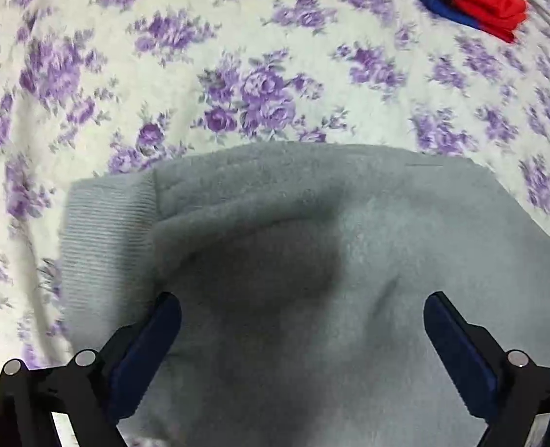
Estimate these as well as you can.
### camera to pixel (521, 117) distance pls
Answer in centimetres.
24.4 cm

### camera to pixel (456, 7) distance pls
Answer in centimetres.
24.1 cm

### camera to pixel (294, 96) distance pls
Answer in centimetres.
18.4 cm

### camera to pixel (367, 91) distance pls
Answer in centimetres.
19.3 cm

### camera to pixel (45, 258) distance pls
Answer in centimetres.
14.3 cm

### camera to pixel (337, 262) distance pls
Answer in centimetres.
14.4 cm

